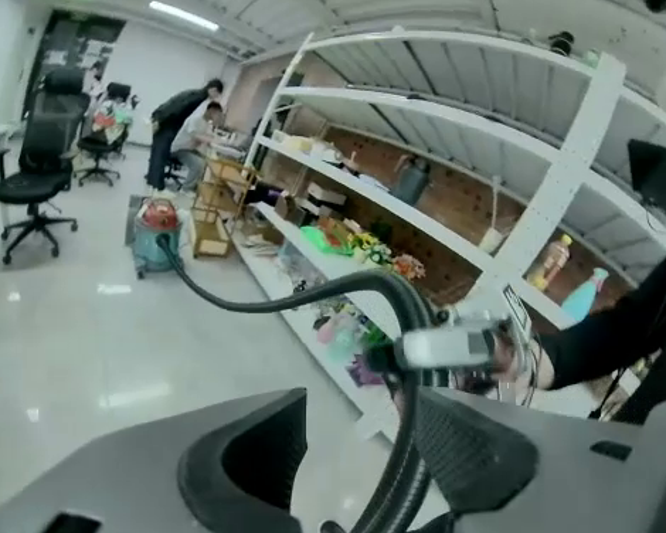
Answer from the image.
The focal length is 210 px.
Query: Seen from the camera, which is farther off, the surface at (379,336) or the surface at (366,224)? Format: JSON
Result: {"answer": "surface at (366,224)"}
Query: How far off is the surface at (350,345) from whoever took this picture in centimetres? Format: JSON
Result: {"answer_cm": 112.1}
Query: Find the real distance, not the image one, between the surface at (396,162) and the surface at (350,345). I need it in centimetres. Format: JSON
Result: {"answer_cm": 136.9}
Query: I'd like the distance from the camera to the surface at (472,108). I need it in centimetres. Format: JSON
Result: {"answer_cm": 107.5}
Query: Please report the distance between the lens and the surface at (396,162). I need it in centimetres. Format: JSON
Result: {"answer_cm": 154.3}
Query: So how far is the surface at (194,382) from the surface at (379,336) in centimetres? Format: JSON
Result: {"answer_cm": 92.1}
Query: Need depth of the surface at (230,251) from the camera. I need it in centimetres. Format: JSON
Result: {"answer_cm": 197.9}
Query: Give the depth of the surface at (194,382) relative to the camera. I need it in centimetres. Format: JSON
Result: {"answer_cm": 85.7}
